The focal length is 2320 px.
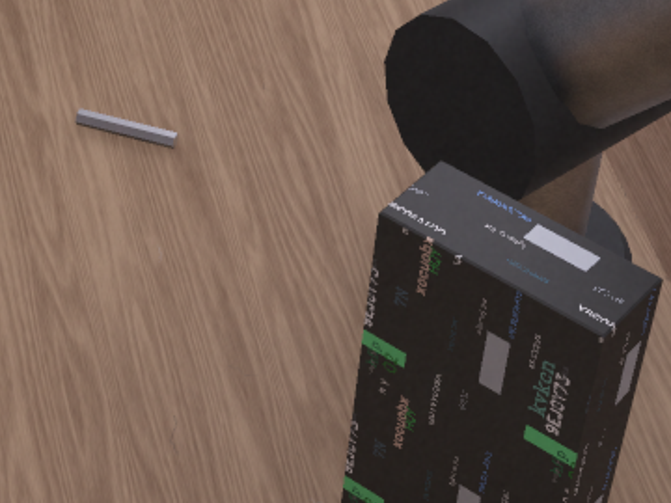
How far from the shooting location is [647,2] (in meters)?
0.835

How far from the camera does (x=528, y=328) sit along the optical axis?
0.780m

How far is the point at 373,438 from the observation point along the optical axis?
2.833ft

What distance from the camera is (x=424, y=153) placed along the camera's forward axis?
0.948 metres

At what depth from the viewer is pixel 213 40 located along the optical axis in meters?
1.155

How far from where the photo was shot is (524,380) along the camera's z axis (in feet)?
2.607

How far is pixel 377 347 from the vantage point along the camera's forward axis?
0.834m

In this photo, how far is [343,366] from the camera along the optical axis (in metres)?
0.997

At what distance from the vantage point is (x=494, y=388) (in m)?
0.806
